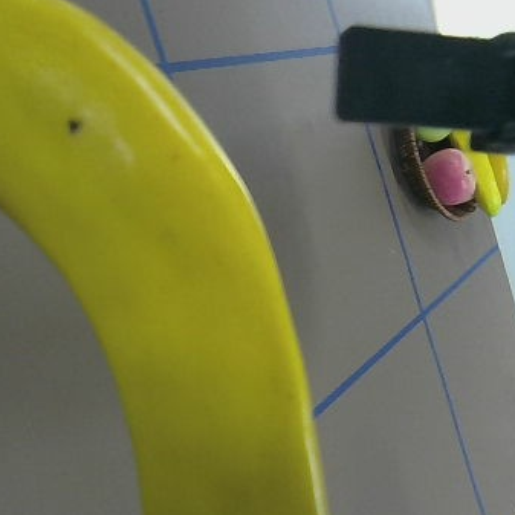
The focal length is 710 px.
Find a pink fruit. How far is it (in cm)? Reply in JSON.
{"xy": [450, 174], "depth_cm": 105.5}
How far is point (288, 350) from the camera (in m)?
0.12
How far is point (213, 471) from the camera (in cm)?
12.0
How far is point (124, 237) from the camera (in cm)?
11.8
